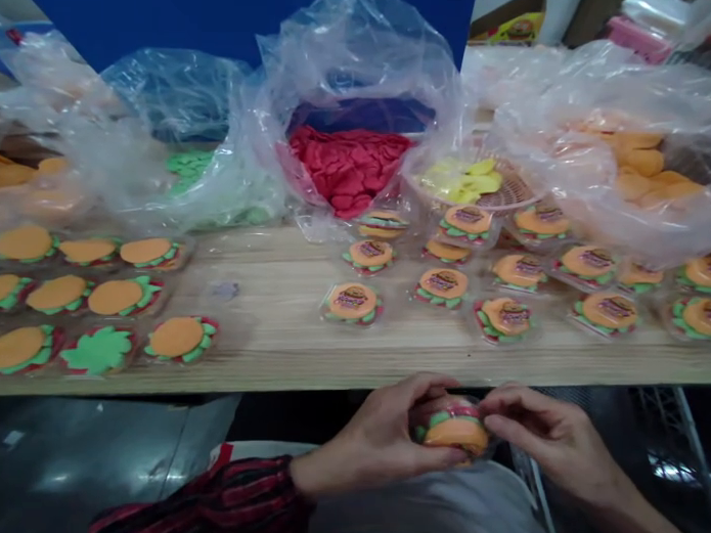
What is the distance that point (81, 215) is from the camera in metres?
0.519

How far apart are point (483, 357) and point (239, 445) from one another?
34.2cm

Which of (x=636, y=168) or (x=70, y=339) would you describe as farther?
(x=636, y=168)

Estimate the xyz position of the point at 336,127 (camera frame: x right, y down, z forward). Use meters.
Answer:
(-0.032, -0.330, 0.581)

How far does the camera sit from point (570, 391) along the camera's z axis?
74.5 centimetres

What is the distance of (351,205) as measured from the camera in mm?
505

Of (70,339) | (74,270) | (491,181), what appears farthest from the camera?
(491,181)

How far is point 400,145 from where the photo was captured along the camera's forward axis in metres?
0.578

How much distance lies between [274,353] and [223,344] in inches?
2.63

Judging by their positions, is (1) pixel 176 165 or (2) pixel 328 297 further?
(1) pixel 176 165

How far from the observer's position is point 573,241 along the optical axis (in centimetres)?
40.1

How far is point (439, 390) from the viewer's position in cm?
28.6

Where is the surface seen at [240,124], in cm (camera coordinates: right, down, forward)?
(-14.7, -24.2, 42.9)

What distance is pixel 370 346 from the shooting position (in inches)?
15.11

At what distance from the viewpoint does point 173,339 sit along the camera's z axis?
374mm

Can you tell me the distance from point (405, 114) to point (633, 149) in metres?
0.373

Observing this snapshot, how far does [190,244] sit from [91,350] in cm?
20.3

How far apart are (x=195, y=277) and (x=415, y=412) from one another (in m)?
0.368

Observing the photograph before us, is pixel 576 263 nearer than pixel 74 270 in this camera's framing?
Yes

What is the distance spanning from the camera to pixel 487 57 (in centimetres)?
75.8

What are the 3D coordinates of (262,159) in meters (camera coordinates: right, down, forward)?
(-0.123, -0.191, 0.446)

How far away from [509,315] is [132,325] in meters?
0.436

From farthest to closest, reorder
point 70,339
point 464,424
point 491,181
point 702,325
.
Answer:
1. point 491,181
2. point 70,339
3. point 702,325
4. point 464,424
